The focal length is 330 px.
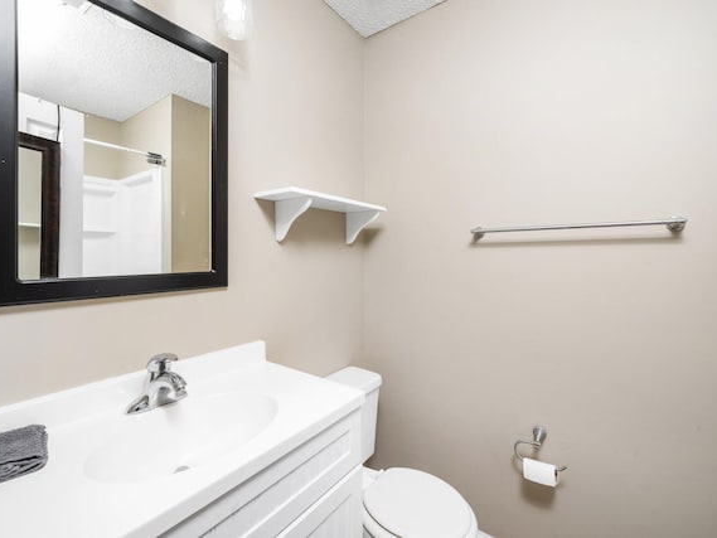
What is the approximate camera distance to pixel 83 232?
0.80m

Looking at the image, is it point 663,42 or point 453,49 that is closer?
point 663,42

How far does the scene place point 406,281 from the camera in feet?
5.46

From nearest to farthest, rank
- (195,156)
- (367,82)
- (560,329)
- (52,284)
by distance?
(52,284) < (195,156) < (560,329) < (367,82)

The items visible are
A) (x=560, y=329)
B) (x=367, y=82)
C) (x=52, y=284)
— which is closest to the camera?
(x=52, y=284)

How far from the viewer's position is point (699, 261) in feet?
3.63

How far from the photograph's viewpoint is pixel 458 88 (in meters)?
1.51

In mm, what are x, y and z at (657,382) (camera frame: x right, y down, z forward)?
(1025, 391, 1163)

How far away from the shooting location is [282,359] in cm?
131

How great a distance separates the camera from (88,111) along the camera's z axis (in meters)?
0.82

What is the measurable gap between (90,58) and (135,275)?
56 centimetres

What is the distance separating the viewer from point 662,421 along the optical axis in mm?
1159

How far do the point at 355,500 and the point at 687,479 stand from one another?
3.67 feet

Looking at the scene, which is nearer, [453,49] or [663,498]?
[663,498]

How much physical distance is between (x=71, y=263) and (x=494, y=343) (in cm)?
148

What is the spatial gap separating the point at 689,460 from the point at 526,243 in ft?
2.89

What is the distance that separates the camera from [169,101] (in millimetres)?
978

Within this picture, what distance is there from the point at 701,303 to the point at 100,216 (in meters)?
1.82

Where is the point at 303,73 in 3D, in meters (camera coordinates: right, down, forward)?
(-0.24, -0.82, 1.38)

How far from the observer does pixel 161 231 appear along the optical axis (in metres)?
0.96

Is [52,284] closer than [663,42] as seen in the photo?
Yes

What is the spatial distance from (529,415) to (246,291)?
4.05ft

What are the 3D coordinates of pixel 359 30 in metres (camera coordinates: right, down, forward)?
(0.00, -1.23, 1.70)
